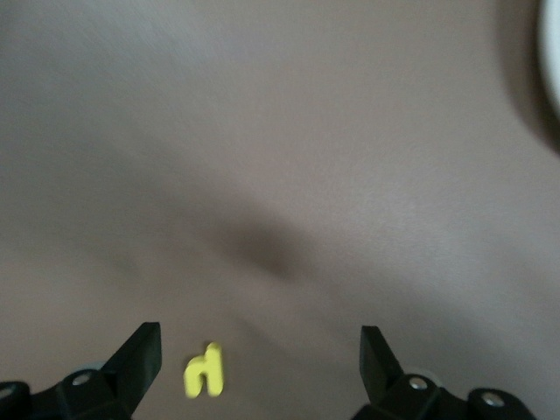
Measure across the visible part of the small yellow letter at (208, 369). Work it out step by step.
True size ≈ 2.5 cm
Endpoints: (184, 371), (222, 369)
Size in pixels = √((222 - 184)² + (371 - 369)²) = 38 px
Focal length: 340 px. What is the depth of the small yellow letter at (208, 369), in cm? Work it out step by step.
Depth = focal length · true size / size in pixels = 340 · 2.5 / 38 = 22.4 cm
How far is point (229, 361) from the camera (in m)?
0.227
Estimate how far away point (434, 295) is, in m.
0.224
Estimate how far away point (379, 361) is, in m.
0.121
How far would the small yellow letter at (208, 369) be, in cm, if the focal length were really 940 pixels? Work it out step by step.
Depth = focal length · true size / size in pixels = 940 · 2.5 / 38 = 61.8 cm
